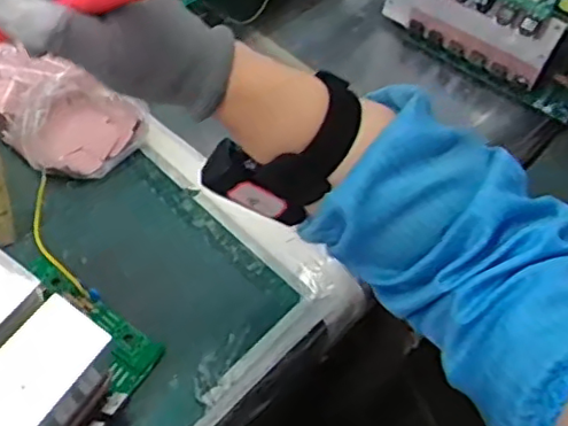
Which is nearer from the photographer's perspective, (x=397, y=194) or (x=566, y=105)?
(x=397, y=194)

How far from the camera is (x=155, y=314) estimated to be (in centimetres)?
50.4

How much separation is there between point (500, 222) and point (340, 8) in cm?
46.2

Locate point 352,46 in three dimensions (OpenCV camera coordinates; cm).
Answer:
(7.7, -18.8, 75.1)

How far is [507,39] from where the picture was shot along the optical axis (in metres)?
0.671

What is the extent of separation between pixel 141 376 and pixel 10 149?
0.233 meters

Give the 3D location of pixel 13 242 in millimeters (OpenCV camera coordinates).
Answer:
(-217, 25, 517)

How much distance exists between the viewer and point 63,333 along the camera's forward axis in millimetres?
388

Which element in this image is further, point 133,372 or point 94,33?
point 133,372

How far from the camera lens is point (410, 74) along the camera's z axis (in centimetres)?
73.8

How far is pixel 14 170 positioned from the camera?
0.546 metres

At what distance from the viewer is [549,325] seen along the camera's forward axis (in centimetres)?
35.1

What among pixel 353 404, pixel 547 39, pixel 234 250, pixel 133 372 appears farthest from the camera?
pixel 353 404

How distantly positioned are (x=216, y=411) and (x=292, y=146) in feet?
0.658

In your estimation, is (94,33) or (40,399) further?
(40,399)

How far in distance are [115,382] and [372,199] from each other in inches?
8.75

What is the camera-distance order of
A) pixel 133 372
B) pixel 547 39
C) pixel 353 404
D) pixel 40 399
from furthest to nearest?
pixel 353 404, pixel 547 39, pixel 133 372, pixel 40 399

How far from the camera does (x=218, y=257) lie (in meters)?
0.542

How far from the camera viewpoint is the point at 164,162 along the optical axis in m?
0.590

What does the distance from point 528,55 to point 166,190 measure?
37.7 cm

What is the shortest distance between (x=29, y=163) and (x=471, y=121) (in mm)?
465

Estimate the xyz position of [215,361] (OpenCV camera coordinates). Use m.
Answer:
(-0.051, 0.103, 0.493)

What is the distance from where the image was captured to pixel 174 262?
534 mm
